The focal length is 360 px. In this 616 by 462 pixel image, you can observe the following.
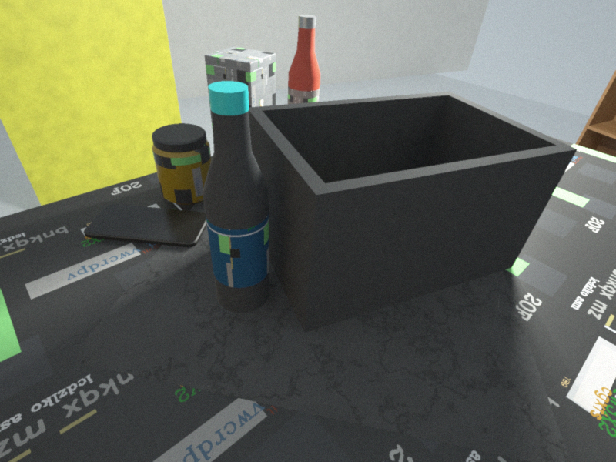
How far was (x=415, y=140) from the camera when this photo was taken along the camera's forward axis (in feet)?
1.75

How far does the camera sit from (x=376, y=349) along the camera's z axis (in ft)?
1.21

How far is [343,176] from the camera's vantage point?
0.52 meters

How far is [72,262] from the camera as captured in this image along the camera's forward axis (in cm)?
44.1

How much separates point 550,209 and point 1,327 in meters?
0.77

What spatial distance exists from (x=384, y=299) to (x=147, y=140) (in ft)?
6.79

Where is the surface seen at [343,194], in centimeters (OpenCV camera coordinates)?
(2.8, -2.9, 28.7)

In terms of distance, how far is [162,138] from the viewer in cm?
49.8

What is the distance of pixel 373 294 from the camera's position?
15.29 inches

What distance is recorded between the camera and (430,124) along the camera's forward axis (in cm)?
52.5

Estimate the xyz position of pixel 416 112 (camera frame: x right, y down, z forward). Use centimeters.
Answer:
(15.1, -16.5, 50.3)

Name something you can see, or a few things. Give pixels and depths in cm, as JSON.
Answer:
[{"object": "phone", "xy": [148, 225], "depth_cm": 49.3}, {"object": "jar", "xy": [182, 162], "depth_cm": 50.4}, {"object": "bottle", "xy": [236, 204], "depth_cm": 31.0}]

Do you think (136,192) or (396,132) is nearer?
(396,132)

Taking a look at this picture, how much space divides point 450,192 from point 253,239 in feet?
0.62

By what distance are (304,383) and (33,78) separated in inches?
77.05

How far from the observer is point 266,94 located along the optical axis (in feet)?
1.72

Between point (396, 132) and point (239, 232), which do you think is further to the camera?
point (396, 132)

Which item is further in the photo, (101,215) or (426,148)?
(426,148)
